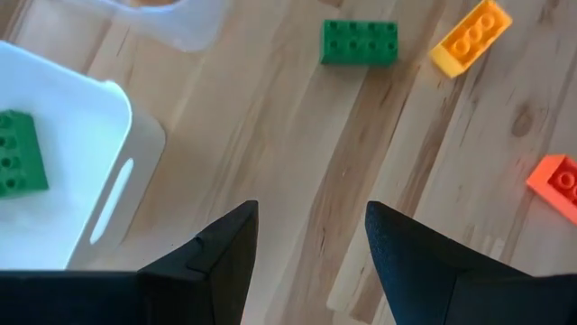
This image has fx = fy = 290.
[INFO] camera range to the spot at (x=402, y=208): 258 millimetres
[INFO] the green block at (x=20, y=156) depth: 223 millimetres
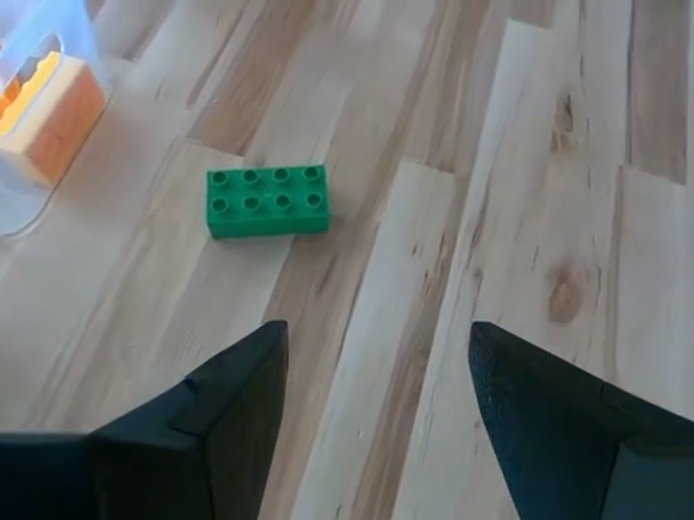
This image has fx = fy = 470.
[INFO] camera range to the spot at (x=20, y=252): 248 millimetres
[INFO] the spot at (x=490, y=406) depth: 95 millimetres
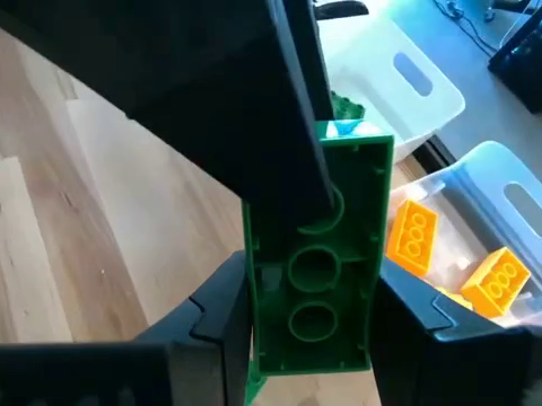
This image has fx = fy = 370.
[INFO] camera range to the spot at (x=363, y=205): 82 millimetres
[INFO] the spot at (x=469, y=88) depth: 2285 millimetres
